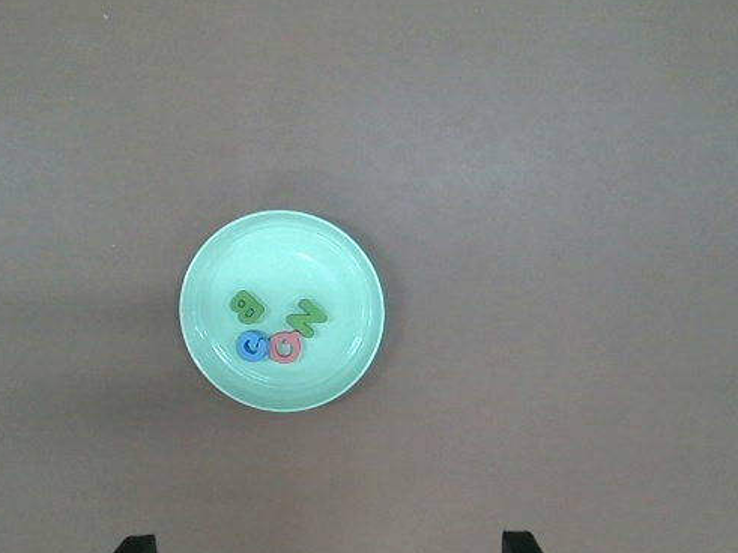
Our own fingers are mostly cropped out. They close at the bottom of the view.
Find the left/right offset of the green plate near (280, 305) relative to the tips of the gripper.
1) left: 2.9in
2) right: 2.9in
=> 1
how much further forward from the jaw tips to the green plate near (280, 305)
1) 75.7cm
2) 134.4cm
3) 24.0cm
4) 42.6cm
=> 4
